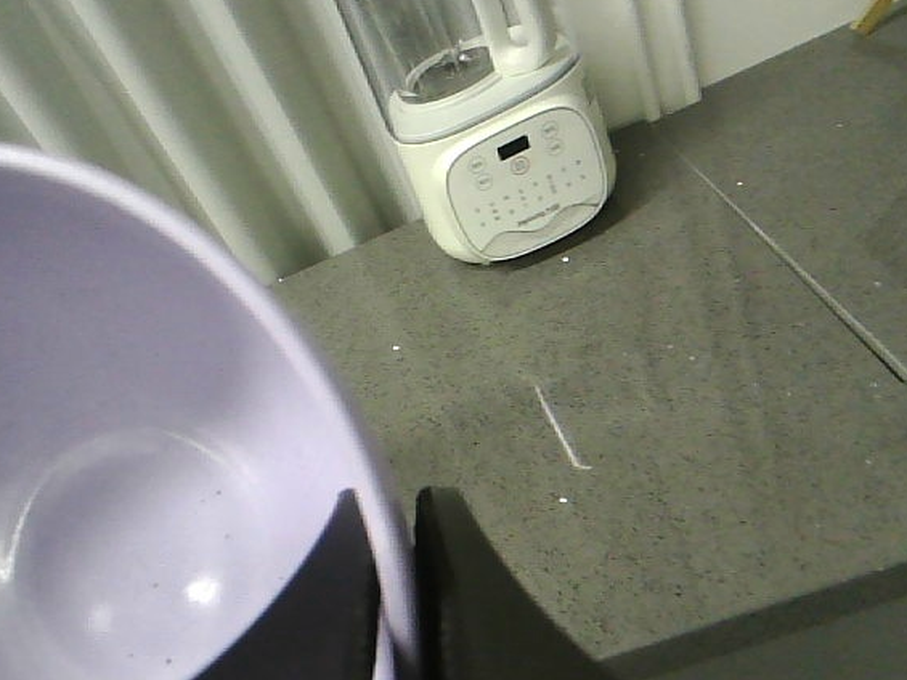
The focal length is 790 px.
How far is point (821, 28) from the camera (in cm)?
92.6
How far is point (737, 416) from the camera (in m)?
0.519
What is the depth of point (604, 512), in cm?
55.1
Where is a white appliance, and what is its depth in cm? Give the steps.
Pixel: (487, 100)
Endpoints: (394, 135), (580, 60)
Span in the image = sqrt((580 - 394)^2 + (135 - 60)^2) = 201 px
Real span: about 19.1 cm
Depth = focal length * real span / span in the image = 790 * 19.1 / 201 = 75.1 cm
